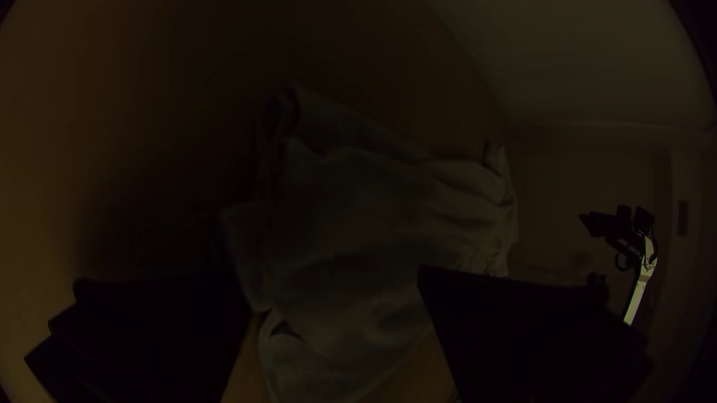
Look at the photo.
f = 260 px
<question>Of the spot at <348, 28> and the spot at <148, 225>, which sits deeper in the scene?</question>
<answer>The spot at <348, 28></answer>
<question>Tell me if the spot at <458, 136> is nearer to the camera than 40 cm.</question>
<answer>Yes</answer>
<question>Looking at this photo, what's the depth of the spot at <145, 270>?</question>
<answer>About 7.6 cm</answer>
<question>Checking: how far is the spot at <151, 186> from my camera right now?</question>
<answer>About 7.8 cm</answer>
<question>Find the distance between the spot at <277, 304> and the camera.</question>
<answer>About 10.2 cm</answer>
